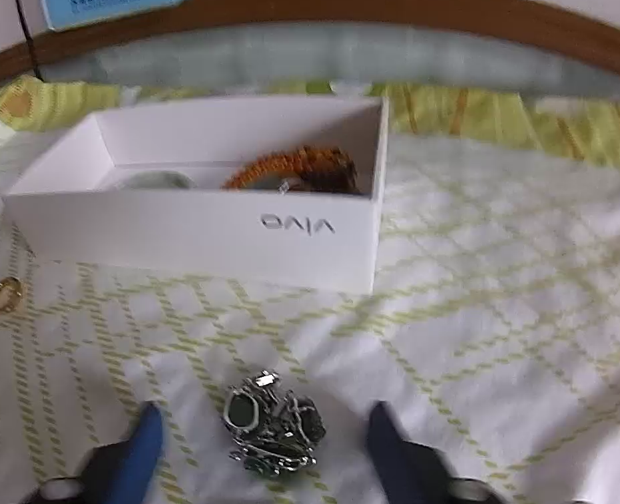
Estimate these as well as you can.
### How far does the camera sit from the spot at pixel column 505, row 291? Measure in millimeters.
162

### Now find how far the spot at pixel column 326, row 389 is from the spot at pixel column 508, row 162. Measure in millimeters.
197

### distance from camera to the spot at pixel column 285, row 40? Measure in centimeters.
33.6

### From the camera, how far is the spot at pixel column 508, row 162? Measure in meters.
0.242

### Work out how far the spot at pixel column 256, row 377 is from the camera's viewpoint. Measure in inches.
5.1

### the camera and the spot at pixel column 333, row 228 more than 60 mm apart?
yep

